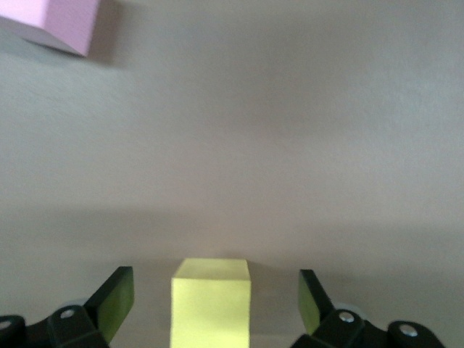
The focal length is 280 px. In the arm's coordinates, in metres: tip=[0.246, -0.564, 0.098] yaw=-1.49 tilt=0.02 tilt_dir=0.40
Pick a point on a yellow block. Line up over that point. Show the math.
Yellow block: at (210, 300)
Going straight down, the gripper lands at: (224, 234)
Offset right in the picture ≈ -0.009 m
Offset up in the picture ≈ -0.033 m
Picture right, in the arm's axes = (cos(yaw), sin(yaw)) = (cos(-1.49), sin(-1.49)) = (0.081, -0.997)
Picture up, in the arm's axes = (-sin(yaw), cos(yaw)) = (0.997, 0.081)
Move = offset right × picture right + offset up × picture up = -0.009 × (0.081, -0.997) + (-0.033) × (0.997, 0.081) = (-0.034, 0.006) m
Target = tip + move = (0.246, -0.564) + (-0.034, 0.006) = (0.212, -0.558) m
Length of the move = √((-0.034)² + 0.006²) = 0.035 m
Lined up already (within 0.02 m)? 0.035 ≥ 0.02, so no
